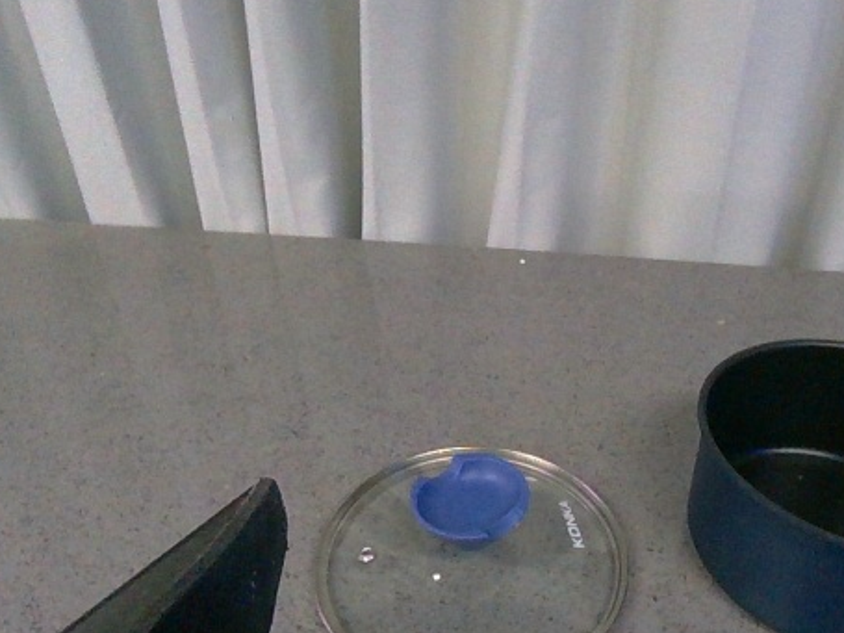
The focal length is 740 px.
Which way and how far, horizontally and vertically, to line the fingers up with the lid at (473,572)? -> 2.6 cm to the left, then 23.0 cm down.
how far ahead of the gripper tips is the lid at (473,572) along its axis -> Approximately 20.8 cm.
